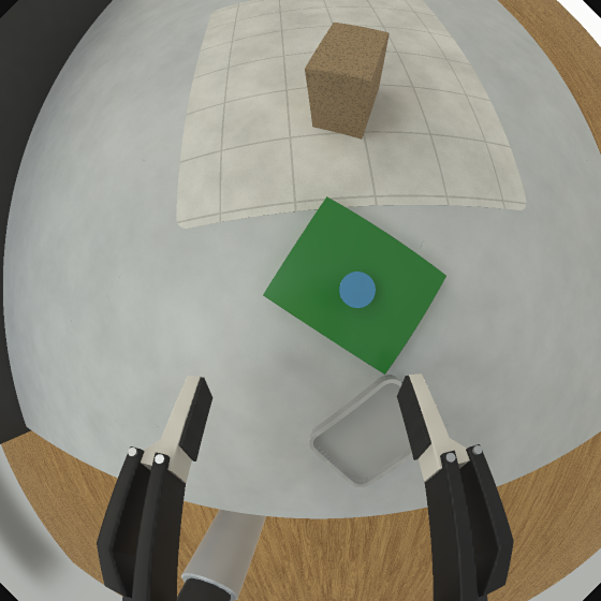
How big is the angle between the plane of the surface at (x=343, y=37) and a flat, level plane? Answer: 0 deg
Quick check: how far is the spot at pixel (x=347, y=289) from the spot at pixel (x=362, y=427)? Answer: 4.1 in
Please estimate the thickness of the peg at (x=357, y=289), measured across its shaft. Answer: 0.9 in
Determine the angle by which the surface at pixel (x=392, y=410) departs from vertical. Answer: 90 deg
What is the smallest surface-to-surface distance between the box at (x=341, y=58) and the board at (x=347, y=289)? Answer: 2.4 in
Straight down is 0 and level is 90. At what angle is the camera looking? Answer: 7 deg
